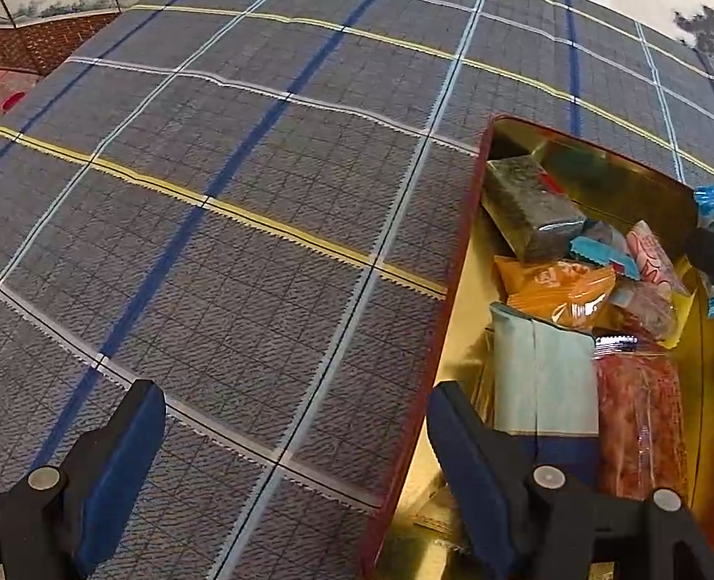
Question: Give me the range from the camera to the spot at pixel (x=322, y=456). [mm] Reply in plain English.
Answer: The photo places the spot at pixel (x=322, y=456) at a depth of 186 mm.

Question: When you look at this photo, can you tell me which of the two, the spot at pixel (x=234, y=151) or the spot at pixel (x=187, y=298), is positioned farther away from the camera that took it? Reply in plain English.
Answer: Seen from the camera, of the spot at pixel (x=234, y=151) and the spot at pixel (x=187, y=298) the further one is the spot at pixel (x=234, y=151).

Question: Going by depth from the camera, is the spot at pixel (x=52, y=355) the nearer one relative to the spot at pixel (x=376, y=192)?
Answer: yes

Question: Work out how far the spot at pixel (x=558, y=54) is from the camera's viewpoint. [mm] Reply in plain English.
Answer: In this image, the depth of the spot at pixel (x=558, y=54) is roughly 354 mm.

